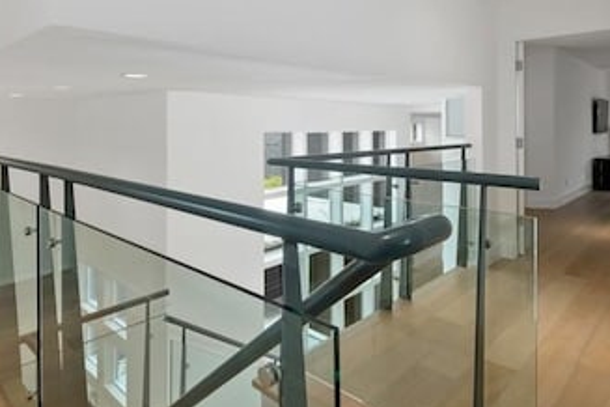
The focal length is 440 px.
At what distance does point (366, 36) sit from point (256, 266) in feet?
10.2

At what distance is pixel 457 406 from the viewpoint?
1933 mm

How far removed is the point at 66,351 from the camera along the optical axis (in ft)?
5.16

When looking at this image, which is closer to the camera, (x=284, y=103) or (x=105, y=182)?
(x=105, y=182)

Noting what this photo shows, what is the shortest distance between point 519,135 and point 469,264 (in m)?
3.34

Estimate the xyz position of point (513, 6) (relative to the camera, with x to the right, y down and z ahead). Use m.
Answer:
(2.06, -2.00, 4.44)

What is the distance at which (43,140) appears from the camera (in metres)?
5.45

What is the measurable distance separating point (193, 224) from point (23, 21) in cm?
315

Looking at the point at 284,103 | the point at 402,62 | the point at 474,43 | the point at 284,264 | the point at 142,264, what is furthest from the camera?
the point at 284,103

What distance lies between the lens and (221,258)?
480 centimetres

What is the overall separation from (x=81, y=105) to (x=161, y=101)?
202 cm

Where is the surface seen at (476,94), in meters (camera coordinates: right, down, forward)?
(1.67, -1.13, 4.51)

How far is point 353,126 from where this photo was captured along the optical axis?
20.7ft

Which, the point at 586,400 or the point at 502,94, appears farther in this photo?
the point at 502,94

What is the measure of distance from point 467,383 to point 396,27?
222 cm

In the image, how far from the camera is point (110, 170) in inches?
190

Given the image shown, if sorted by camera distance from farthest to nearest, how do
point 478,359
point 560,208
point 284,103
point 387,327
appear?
point 560,208
point 284,103
point 387,327
point 478,359

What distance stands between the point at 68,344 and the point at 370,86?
118 inches

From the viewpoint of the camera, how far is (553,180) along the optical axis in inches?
285

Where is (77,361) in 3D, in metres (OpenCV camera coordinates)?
(-0.79, 0.53, 1.55)

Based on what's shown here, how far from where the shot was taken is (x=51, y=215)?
1524 millimetres

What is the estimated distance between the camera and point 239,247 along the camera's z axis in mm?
4964
